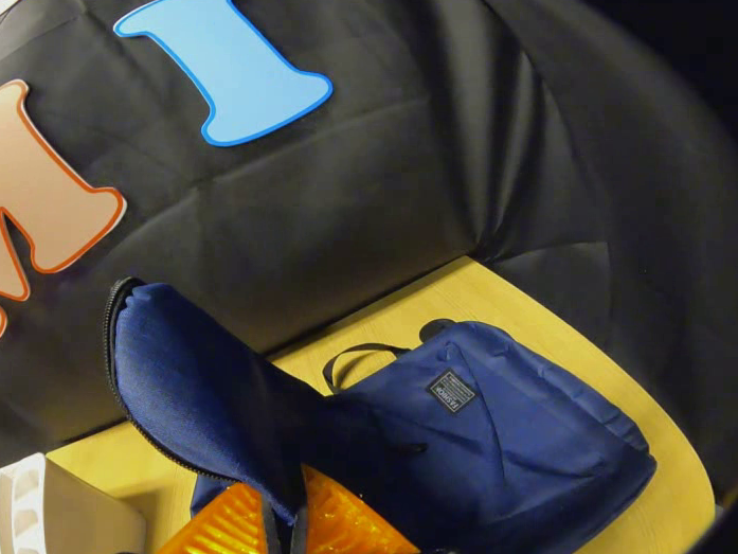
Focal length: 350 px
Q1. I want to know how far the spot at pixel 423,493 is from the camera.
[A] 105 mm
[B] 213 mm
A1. B

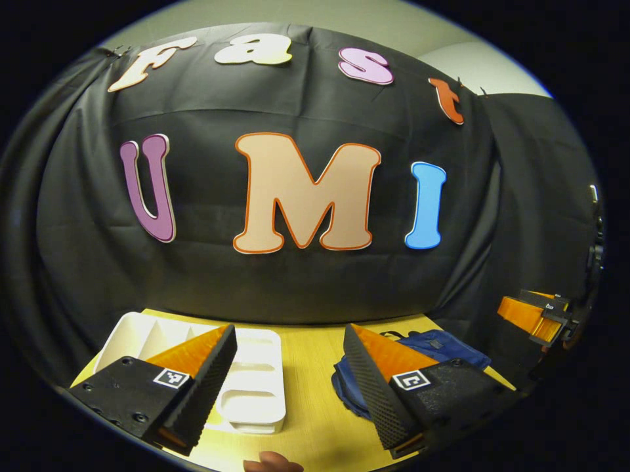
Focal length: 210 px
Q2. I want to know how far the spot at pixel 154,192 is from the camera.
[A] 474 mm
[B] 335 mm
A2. B

